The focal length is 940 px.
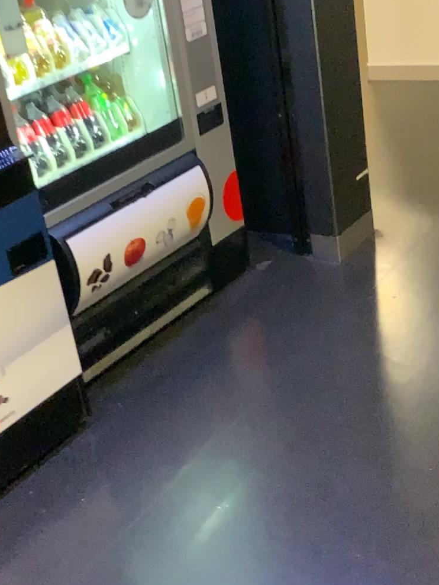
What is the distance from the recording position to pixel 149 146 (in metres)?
2.72

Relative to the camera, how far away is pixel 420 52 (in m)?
4.94

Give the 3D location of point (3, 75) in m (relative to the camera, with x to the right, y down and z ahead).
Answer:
(-0.56, -0.56, 2.38)

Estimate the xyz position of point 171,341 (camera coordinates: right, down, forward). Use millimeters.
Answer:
(-147, 150, 2885)

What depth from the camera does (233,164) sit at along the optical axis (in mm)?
3100

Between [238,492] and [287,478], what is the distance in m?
0.12

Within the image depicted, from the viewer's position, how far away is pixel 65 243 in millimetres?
2393

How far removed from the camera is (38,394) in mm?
2326

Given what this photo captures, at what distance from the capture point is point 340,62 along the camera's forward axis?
2.98 meters

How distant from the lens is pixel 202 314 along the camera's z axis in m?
3.01

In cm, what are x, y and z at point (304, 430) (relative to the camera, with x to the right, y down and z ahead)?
(21, 34, 236)

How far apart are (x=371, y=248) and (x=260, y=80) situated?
26.8 inches

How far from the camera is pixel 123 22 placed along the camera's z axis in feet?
9.17

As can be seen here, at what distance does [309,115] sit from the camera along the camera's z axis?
2.98 meters
